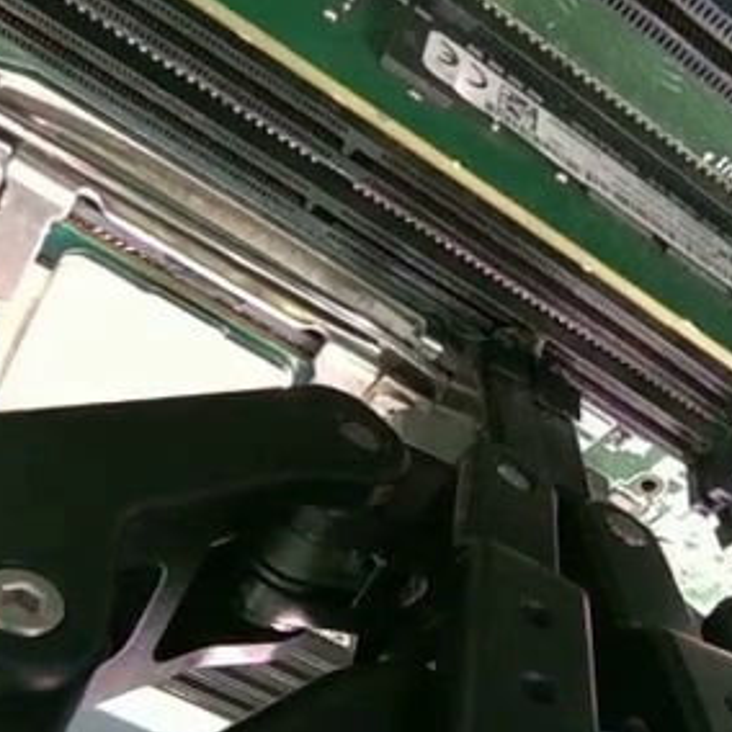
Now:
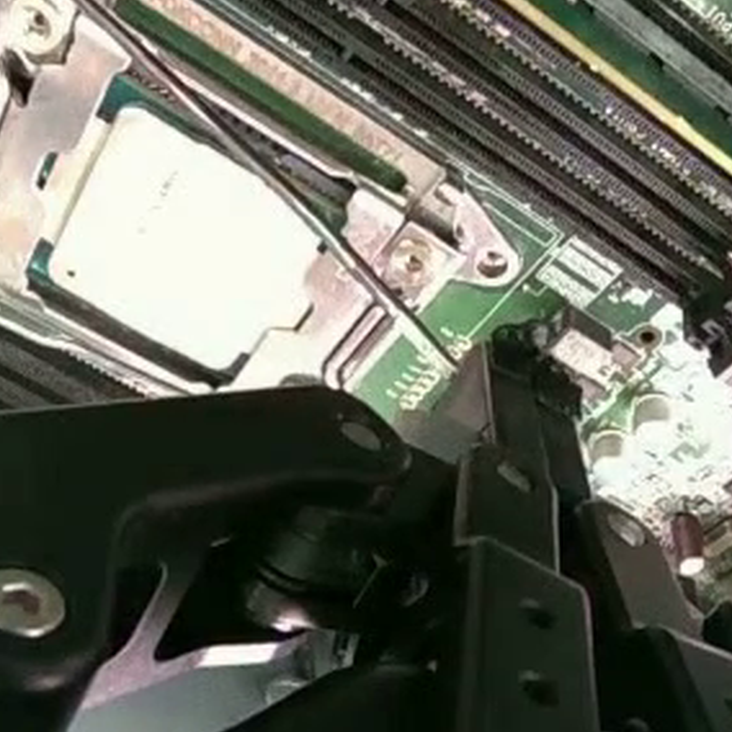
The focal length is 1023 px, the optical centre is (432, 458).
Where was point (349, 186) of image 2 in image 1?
[317, 338]
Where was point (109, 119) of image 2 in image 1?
[50, 265]
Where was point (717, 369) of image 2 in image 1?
[725, 540]
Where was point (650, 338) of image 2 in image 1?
[652, 487]
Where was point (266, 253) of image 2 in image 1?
hidden
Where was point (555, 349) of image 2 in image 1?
hidden
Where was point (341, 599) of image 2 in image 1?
on the gripper
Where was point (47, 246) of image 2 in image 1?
out of view
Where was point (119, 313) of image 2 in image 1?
hidden
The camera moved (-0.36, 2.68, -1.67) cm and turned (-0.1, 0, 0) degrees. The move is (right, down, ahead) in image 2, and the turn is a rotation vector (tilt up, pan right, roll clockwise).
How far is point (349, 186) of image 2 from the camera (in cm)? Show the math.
In image 1: (317, 338)
Lens distortion: small
Corrected for the turn = (317, 338) rotated by (0.1, 0, 0) degrees = (317, 336)
Shift in y = 336 − 186 = 150 px
Pixels from centre = 336 − 458 = -122 px
Depth = (focal length × move down − pixels from centre × move ahead) ÷ shift = (1023 × 2.68 − (-122) × (-1.67)) ÷ 150 = (2741.64 − 203.74) ÷ 150 = 2537.9 ÷ 150 = 16.9 cm
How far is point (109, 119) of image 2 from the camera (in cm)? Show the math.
In image 1: (50, 265)
Lens distortion: small
Corrected for the turn = (50, 265) rotated by (0.1, 0, 0) degrees = (50, 263)
Shift in y = 263 − 119 = 144 px
Pixels from centre = 263 − 458 = -195 px
Depth = (focal length × move down − pixels from centre × move ahead) ÷ shift = (1023 × 2.68 − (-195) × (-1.67)) ÷ 144 = (2741.64 − 325.65) ÷ 144 = 2415.99 ÷ 144 = 16.8 cm
